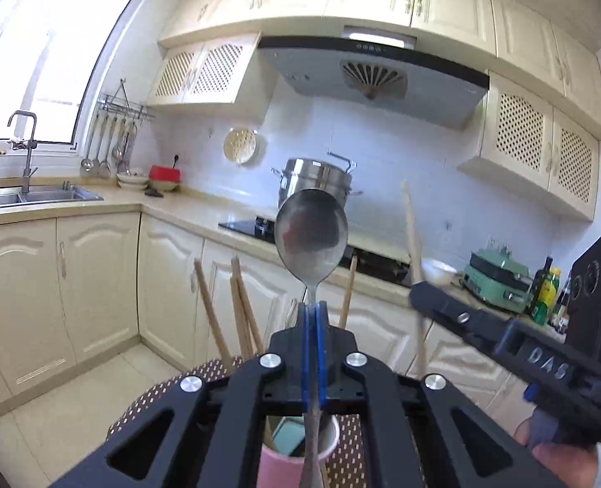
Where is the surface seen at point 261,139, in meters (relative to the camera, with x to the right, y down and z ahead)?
(-0.227, -0.593, 1.353)

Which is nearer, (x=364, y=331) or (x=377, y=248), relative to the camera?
(x=364, y=331)

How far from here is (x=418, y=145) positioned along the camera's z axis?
1.090m

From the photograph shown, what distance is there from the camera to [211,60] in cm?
105.8

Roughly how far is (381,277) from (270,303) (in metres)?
0.367

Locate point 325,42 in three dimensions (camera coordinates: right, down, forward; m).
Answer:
(0.082, -0.727, 0.702)

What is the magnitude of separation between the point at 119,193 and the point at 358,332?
1.234 meters

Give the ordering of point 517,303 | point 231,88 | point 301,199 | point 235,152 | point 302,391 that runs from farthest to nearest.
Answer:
point 235,152 > point 231,88 > point 517,303 > point 301,199 > point 302,391

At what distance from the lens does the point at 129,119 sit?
3.811ft

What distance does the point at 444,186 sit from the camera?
1075 mm

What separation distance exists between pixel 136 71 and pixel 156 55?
182mm

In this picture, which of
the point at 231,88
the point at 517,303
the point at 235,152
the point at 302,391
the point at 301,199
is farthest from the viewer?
the point at 235,152

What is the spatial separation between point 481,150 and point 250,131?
116.6 centimetres

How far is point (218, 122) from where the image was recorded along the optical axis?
142.4 cm

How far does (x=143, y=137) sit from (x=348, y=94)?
1.282 m

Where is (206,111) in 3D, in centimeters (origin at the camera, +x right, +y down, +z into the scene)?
(-55.2, -77.1, 127.0)

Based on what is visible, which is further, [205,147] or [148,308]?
[205,147]

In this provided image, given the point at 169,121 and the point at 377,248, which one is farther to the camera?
the point at 169,121

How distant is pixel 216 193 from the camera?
4.874ft

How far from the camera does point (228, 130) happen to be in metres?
1.410

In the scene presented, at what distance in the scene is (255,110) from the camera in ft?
4.017

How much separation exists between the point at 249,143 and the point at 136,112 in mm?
789

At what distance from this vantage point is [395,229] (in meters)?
1.183
